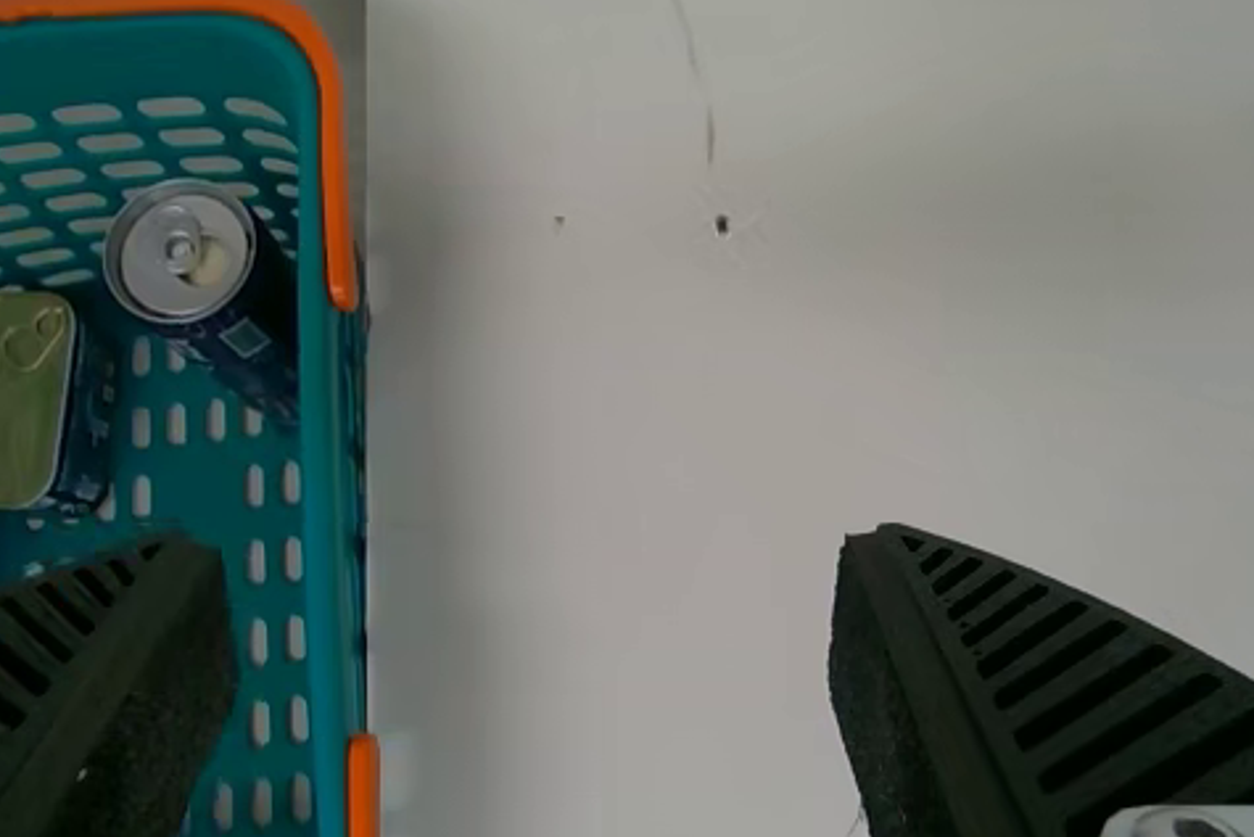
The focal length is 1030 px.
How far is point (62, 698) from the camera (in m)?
0.09
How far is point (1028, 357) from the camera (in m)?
0.35
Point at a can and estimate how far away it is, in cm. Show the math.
Location: (25, 447)
Endpoints: (20, 509), (35, 290)
Span in the image = √((35 - 20)² + (509 - 290)²) = 220 px
True span ≈ 10.1 cm
Distance = focal length × true span / span in the image = 1030 × 10.1 / 220 = 47.3 cm
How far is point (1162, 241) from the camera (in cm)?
35.9
